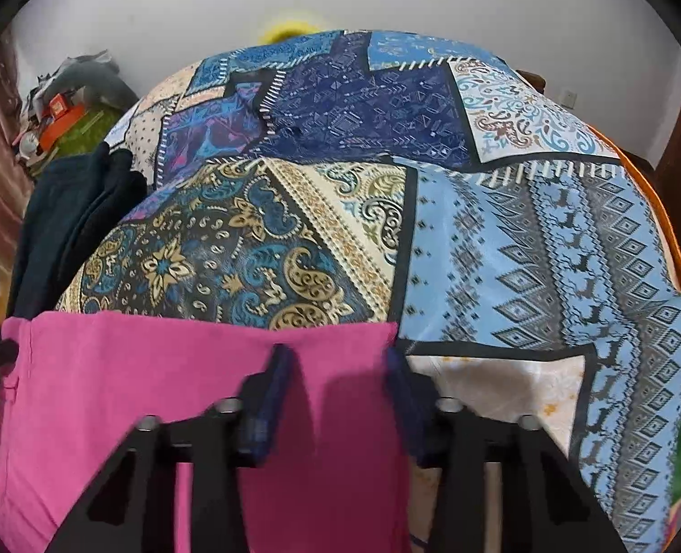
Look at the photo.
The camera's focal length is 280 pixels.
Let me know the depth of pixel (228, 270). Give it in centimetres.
Maybe 12.8cm.
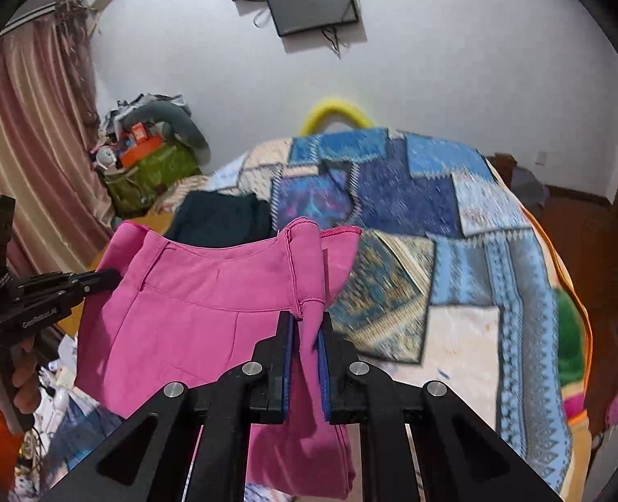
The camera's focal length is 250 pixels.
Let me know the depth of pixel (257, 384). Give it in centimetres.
Maybe 7.0cm.
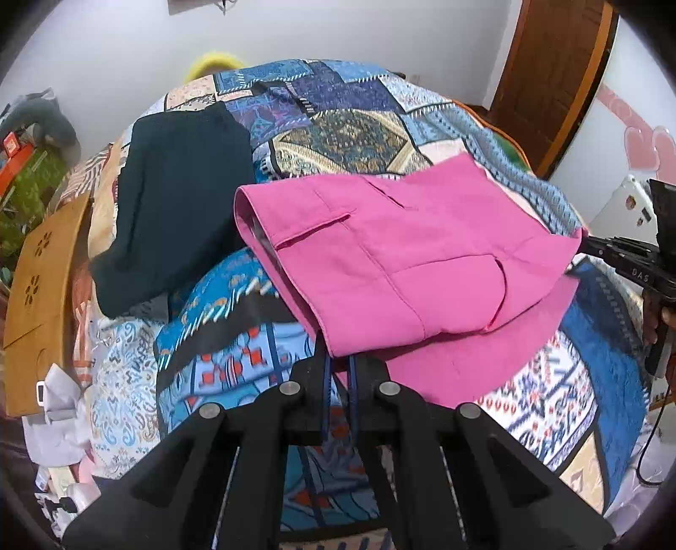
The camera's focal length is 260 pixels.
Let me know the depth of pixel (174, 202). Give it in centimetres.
Maybe 26.4cm.
